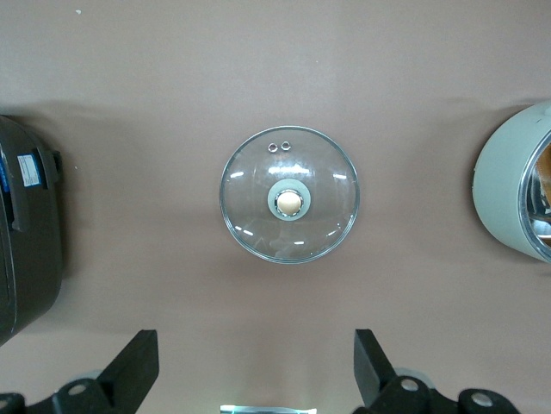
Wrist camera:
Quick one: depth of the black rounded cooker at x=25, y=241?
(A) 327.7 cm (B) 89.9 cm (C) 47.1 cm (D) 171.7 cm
C
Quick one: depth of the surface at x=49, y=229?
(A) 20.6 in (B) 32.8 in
A
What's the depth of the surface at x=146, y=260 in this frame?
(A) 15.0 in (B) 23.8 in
B
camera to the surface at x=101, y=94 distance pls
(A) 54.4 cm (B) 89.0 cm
A
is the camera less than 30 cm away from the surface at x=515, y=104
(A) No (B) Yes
A
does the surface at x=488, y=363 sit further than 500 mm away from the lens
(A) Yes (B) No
A
